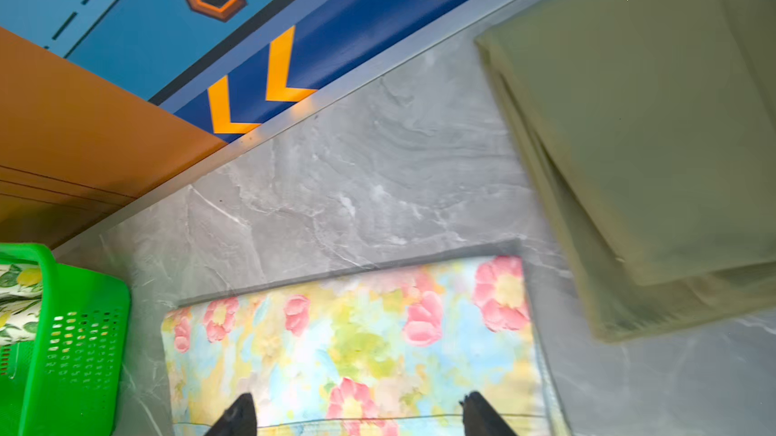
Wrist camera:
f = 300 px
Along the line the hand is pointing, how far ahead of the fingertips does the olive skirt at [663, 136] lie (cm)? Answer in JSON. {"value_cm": 10.8}
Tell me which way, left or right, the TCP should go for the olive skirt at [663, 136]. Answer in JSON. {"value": "right"}
